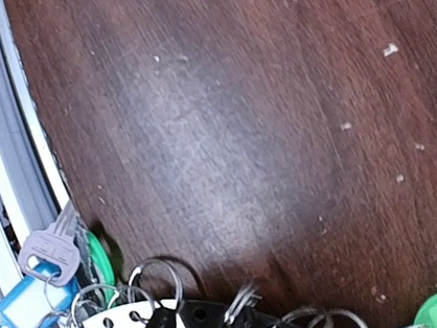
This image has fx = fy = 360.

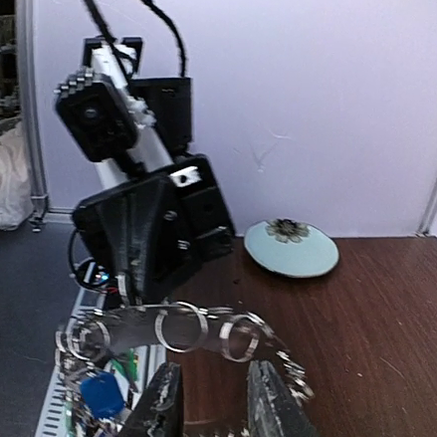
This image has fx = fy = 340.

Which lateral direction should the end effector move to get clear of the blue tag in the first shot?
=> right
